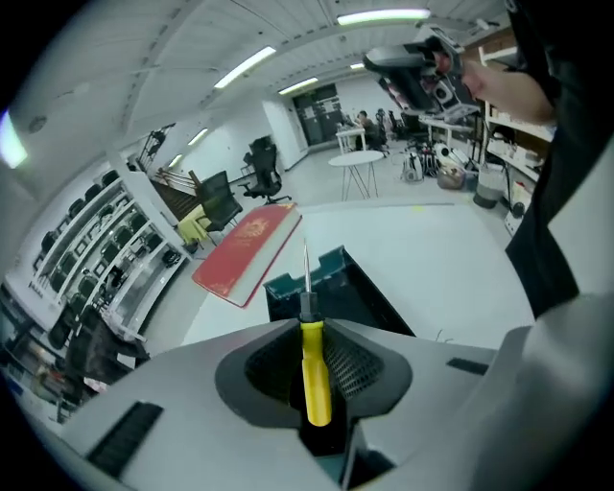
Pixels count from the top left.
Depth estimate for pixel <224, 262>, please. In feet, please.
Answer: 0.9 feet
Answer this for the image: pixel <210, 131> closer to the camera than pixel <307, 115>? Reply YES or NO.
Answer: YES
What depth would a depth sensor at the camera report for pixel <249, 136> (feet)?
Answer: 12.3 feet
So how far is pixel <224, 262> from pixel <306, 151> (feet)?
Answer: 22.2 feet
Is pixel <307, 163> in front of pixel <222, 205>, as seen from the camera? Reply YES or NO.
Answer: NO
How long would a straight line from pixel <307, 115> to pixel <222, 205> be (feet)?
Answer: 18.7 feet
How far back from the lens is pixel <306, 151> (feet)?
Answer: 18.4 feet
Using depth, how far is pixel <307, 163> from pixel <249, 136> (feet)?
Answer: 6.8 feet
